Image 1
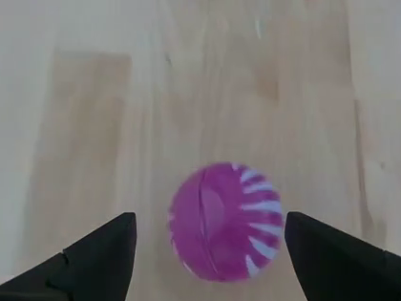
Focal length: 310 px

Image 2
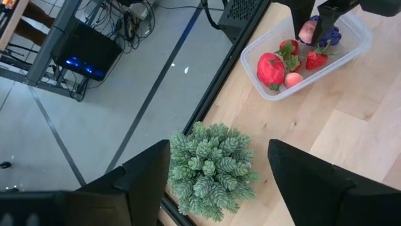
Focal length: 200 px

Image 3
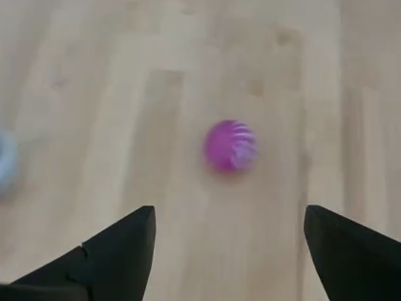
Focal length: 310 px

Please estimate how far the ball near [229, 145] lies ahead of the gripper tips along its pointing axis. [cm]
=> 20.5 cm
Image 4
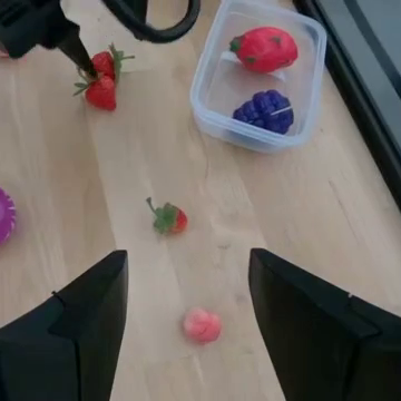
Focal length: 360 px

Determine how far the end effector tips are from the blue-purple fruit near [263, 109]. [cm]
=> 28.3 cm
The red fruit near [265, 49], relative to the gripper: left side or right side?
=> right
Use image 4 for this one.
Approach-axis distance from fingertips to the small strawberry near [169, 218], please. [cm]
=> 20.9 cm
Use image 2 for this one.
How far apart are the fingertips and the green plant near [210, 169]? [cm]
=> 16.4 cm
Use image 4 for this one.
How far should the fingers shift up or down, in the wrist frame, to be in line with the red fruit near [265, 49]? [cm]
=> up: 7.5 cm
